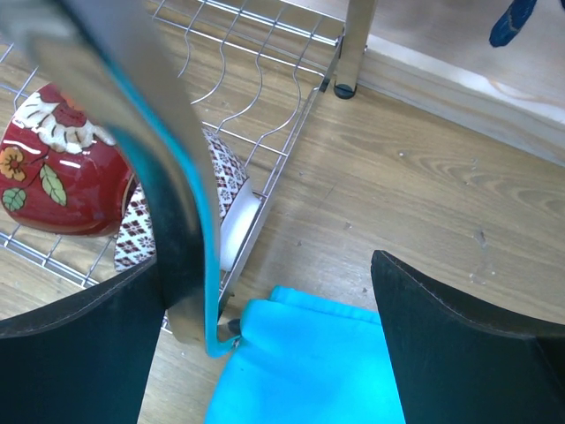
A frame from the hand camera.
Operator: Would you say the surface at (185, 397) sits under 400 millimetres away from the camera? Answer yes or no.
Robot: yes
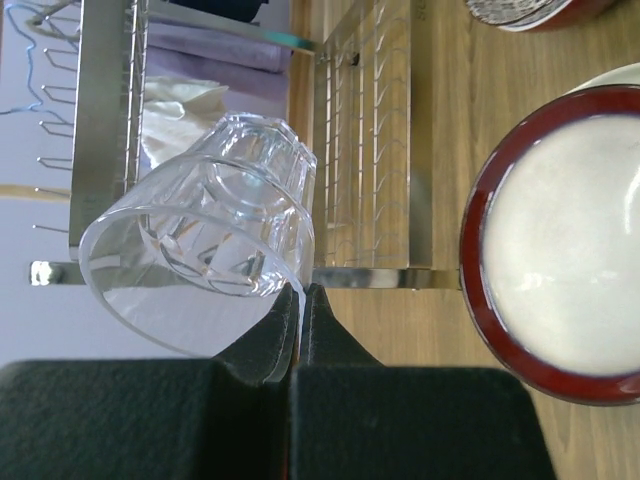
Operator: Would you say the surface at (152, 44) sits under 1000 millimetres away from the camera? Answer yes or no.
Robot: yes
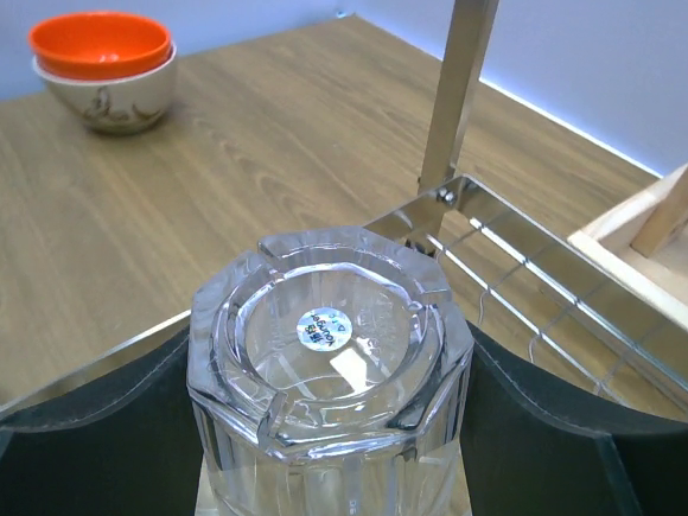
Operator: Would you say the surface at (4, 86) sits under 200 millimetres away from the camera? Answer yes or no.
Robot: no
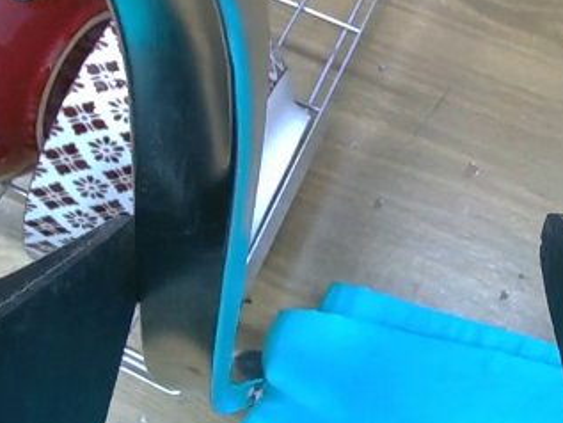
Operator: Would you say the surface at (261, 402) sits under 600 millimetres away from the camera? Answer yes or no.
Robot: yes
